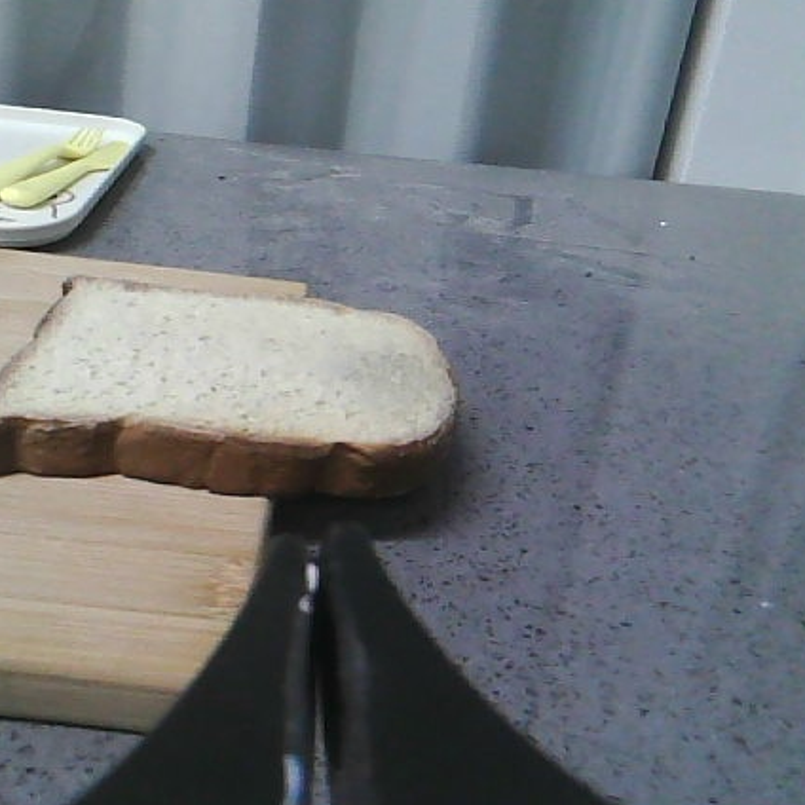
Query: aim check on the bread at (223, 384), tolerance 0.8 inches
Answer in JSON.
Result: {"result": false}
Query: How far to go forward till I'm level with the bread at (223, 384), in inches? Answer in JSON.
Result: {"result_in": 6.4}
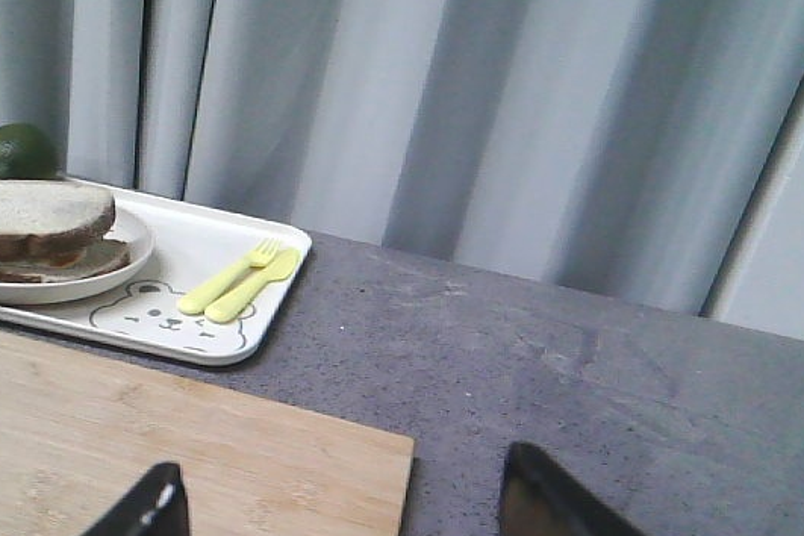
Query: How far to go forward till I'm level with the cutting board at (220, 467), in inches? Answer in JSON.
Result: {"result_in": 9.7}
